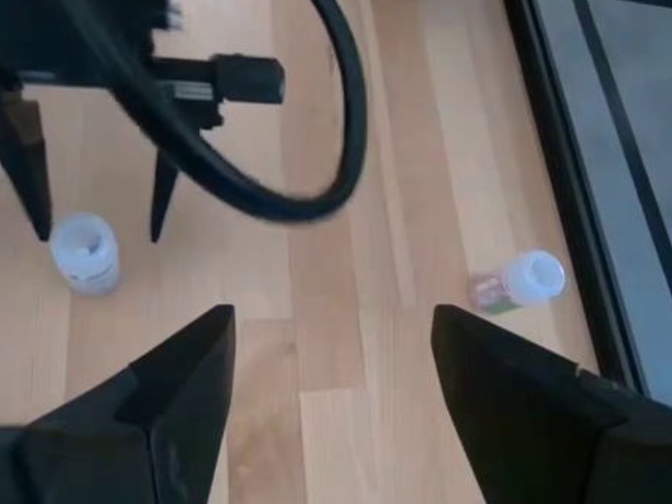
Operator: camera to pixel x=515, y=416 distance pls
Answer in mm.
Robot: 76 millimetres
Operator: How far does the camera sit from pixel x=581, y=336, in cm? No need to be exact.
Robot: 41 centimetres
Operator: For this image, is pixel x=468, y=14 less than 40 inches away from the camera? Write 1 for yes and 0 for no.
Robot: 1
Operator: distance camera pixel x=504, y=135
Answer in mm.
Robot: 453 millimetres
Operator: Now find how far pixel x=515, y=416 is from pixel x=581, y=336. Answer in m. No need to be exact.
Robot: 0.37 metres
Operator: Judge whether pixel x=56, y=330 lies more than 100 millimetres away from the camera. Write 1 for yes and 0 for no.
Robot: 1
